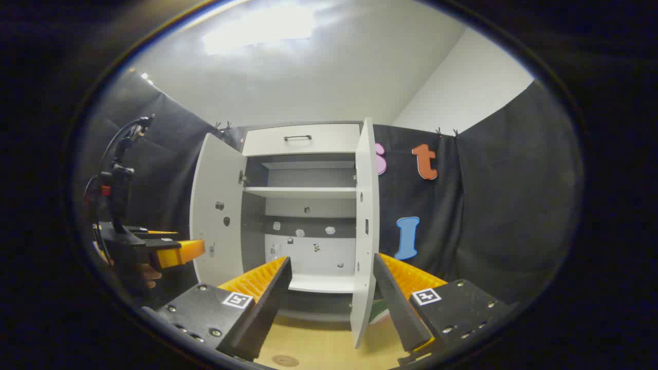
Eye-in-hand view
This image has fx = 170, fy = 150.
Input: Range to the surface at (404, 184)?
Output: ~97.8 cm
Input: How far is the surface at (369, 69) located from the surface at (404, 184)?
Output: ~188.8 cm
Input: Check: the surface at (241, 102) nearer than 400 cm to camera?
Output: yes
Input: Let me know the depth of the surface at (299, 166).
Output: ~84.2 cm
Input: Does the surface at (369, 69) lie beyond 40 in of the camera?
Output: yes
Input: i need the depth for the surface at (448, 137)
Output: ~106.1 cm
